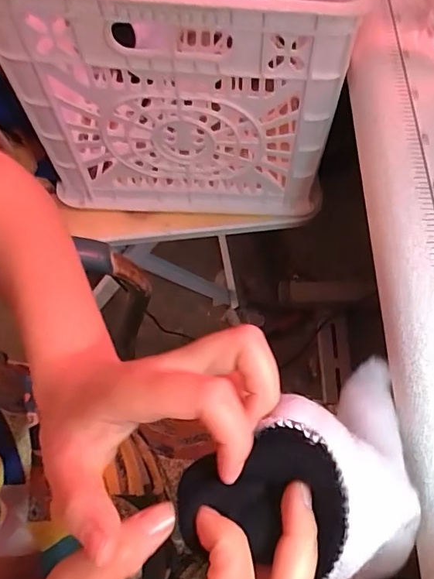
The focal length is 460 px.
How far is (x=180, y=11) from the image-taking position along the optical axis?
1.287 ft

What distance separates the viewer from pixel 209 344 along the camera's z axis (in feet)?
0.710

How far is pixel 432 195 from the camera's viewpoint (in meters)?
0.350

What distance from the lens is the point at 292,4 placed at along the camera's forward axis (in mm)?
383

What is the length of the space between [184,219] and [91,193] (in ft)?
0.379

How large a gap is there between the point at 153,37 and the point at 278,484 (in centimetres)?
37.3

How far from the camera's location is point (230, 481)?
0.193m

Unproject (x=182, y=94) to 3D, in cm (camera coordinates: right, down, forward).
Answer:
(-2.6, -18.0, 46.6)

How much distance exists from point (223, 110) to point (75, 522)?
0.407m

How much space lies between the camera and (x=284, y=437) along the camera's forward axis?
0.644ft

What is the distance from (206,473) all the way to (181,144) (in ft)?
1.345

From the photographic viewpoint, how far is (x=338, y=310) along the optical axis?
1.083 metres

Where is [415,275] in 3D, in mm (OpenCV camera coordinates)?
(148, -8, 325)

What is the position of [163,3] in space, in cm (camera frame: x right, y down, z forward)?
(-3.5, -21.6, 38.7)

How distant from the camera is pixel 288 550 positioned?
177 mm

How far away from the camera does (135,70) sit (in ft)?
1.475
